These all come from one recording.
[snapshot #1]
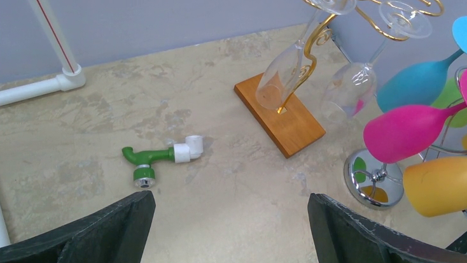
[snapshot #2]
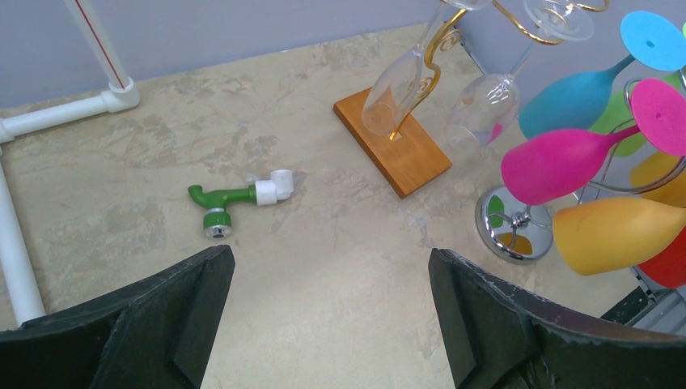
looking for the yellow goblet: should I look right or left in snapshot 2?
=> right
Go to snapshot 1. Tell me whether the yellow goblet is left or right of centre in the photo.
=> right
